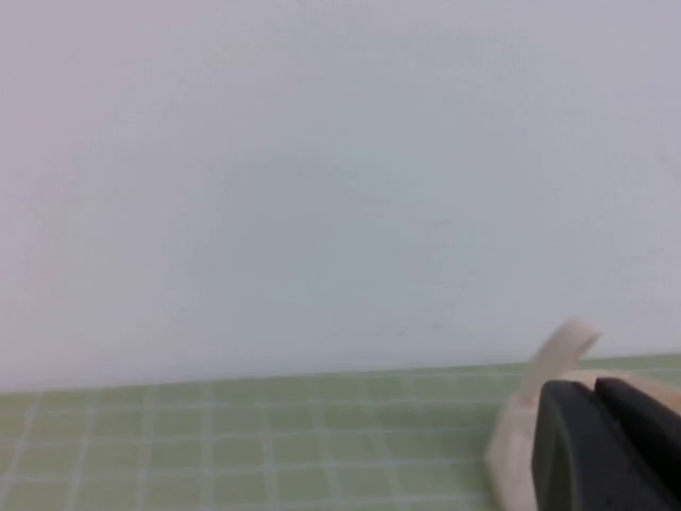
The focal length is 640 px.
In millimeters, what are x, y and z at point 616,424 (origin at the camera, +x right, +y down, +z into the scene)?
(41, 23, 94)

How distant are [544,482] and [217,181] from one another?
0.468 m

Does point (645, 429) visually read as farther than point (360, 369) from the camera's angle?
No

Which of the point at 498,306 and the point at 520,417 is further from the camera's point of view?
the point at 498,306

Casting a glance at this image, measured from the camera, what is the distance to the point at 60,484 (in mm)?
483

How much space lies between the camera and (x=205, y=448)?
53.1cm

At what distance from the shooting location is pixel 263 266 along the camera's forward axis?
23.21 inches

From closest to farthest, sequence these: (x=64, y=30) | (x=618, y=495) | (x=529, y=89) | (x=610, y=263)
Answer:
(x=618, y=495) → (x=64, y=30) → (x=529, y=89) → (x=610, y=263)

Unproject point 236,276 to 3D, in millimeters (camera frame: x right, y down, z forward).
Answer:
(-92, 11, 590)

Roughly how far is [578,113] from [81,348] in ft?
1.633

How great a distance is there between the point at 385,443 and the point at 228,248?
0.219m

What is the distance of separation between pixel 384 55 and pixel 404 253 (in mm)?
185

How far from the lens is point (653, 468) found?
0.087 metres

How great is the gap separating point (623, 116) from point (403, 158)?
20.2 centimetres

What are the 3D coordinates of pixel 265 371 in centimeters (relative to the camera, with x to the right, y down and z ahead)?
(-7.1, 10.7, 64.5)

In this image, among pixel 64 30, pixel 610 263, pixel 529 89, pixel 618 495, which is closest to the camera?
pixel 618 495

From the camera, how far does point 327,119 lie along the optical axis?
1.750 feet

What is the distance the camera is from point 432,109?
0.545 meters

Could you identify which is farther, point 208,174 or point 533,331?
point 533,331

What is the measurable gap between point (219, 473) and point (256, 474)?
0.095 ft

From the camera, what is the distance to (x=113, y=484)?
0.488m

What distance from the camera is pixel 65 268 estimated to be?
556 millimetres

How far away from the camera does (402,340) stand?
65.9 cm
